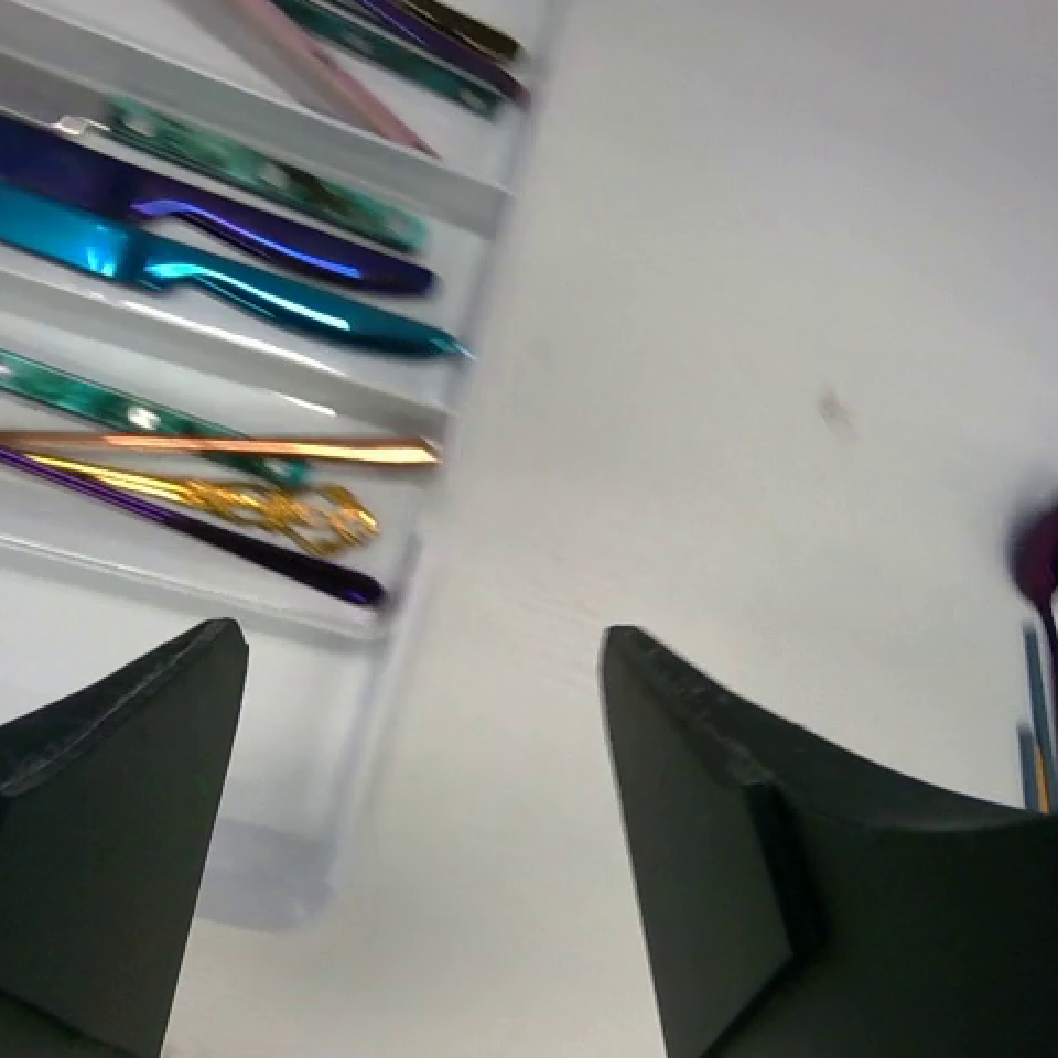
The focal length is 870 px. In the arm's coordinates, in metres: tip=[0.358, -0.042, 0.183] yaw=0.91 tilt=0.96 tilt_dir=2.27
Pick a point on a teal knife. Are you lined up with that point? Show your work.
Teal knife: at (124, 254)
Where the gripper would land if lowered vertically: (313, 610)
Offset right in the picture ~ -0.064 m
Offset up in the picture ~ 0.119 m
Picture right, in the arm's axes = (cos(yaw), sin(yaw)) = (cos(0.91), sin(0.91)) = (0.614, 0.790)
Picture up, in the arm's axes = (-sin(yaw), cos(yaw)) = (-0.790, 0.614)
Move = offset right * picture right + offset up * picture up = -0.064 * (0.614, 0.790) + 0.119 * (-0.790, 0.614) = (-0.133, 0.023) m
New position = tip + move = (0.358, -0.042) + (-0.133, 0.023) = (0.225, -0.019) m
Distance to move = sqrt((-0.133)**2 + 0.023**2) = 0.135 m
Lined up (within 0.02 m)? 0.135 >= 0.02, so no
